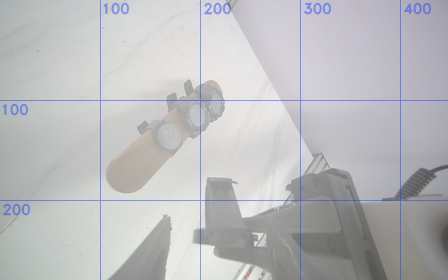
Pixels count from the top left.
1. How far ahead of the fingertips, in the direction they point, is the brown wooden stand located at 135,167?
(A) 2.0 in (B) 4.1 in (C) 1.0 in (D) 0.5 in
B
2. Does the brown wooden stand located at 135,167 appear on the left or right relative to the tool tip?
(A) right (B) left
B
